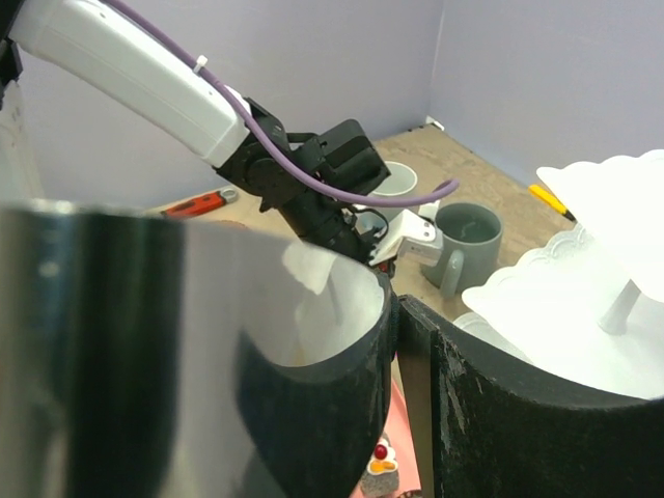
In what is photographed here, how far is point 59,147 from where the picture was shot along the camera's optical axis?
2.232ft

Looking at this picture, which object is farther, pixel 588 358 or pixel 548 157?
pixel 548 157

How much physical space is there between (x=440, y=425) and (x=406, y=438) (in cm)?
39.4

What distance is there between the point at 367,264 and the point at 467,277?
18.8 cm

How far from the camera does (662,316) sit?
415 millimetres

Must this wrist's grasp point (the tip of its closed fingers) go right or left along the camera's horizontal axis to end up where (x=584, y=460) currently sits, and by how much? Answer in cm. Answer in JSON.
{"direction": "right", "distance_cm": 3.9}

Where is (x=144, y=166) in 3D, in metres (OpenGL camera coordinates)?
(-0.326, 0.143, -0.767)

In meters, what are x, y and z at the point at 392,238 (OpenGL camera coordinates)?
(0.061, 0.011, -0.462)

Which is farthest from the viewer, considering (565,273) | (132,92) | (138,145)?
(138,145)

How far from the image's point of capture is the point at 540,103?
757mm

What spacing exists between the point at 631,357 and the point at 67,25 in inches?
20.11

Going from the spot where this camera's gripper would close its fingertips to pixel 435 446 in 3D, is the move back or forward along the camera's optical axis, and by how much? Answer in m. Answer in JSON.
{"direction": "back", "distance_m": 0.046}

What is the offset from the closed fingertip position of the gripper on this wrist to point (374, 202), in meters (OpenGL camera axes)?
(0.048, 0.061, -0.277)

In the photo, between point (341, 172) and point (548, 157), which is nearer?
point (341, 172)

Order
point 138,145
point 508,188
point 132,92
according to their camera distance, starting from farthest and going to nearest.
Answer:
1. point 508,188
2. point 138,145
3. point 132,92

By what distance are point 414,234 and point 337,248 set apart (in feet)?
0.256

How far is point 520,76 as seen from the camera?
77.3 centimetres

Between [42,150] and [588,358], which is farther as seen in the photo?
[42,150]

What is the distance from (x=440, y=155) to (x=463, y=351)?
2.718ft

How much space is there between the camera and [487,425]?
7.3 cm

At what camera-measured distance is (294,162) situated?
0.417 meters

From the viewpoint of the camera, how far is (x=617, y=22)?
24.28 inches

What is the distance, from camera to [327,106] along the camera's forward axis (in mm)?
873

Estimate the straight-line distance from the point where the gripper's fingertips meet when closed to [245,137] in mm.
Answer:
274

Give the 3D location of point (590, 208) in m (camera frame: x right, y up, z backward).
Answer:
(0.189, 0.030, -0.340)

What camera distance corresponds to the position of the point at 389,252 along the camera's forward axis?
1.535 feet

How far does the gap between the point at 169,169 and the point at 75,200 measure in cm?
16.6
